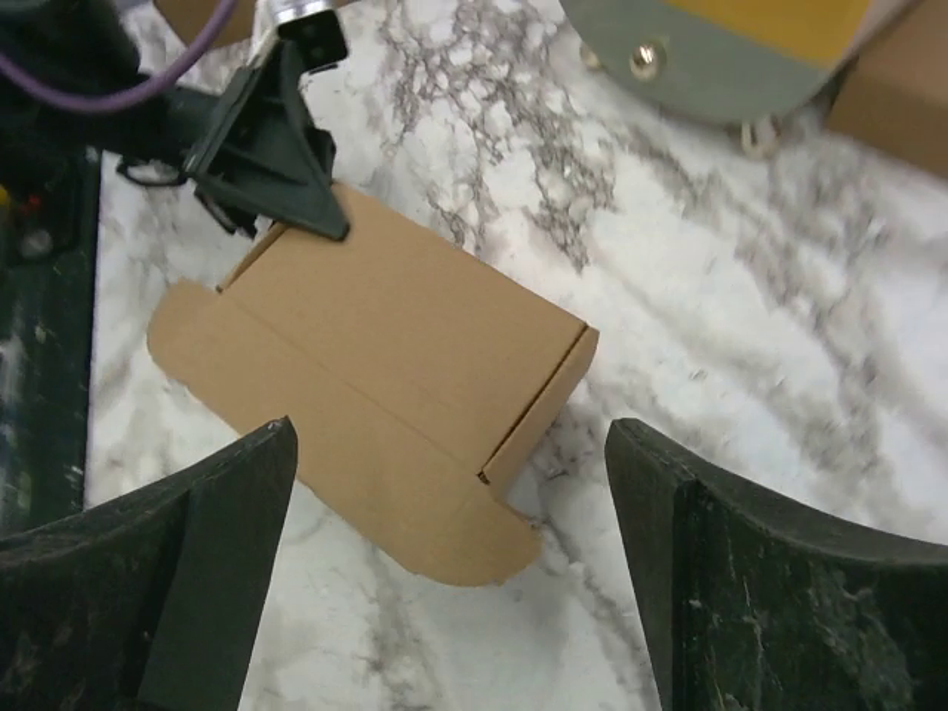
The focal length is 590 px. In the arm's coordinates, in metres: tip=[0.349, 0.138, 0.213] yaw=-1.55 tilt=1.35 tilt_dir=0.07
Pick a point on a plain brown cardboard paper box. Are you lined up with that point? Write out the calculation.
Plain brown cardboard paper box: pixel (419, 371)
Where the gripper would land, going straight down: (514, 518)
Error right in the picture: about -0.043 m
Error up in the picture: about 0.071 m
Picture right, in the arm's axes = (cos(yaw), sin(yaw)) = (cos(-1.55), sin(-1.55)) = (0.021, -1.000)
Picture up, in the arm's axes = (-sin(yaw), cos(yaw)) = (1.000, 0.021)
Move = error right * picture right + error up * picture up = -0.043 * (0.021, -1.000) + 0.071 * (1.000, 0.021) = (0.070, 0.044) m
Target = tip + move = (0.349, 0.138) + (0.070, 0.044) = (0.419, 0.182) m
Length of the move = sqrt(0.070^2 + 0.044^2) = 0.083 m
Lined up (within 0.02 m)? 0.083 >= 0.02, so no
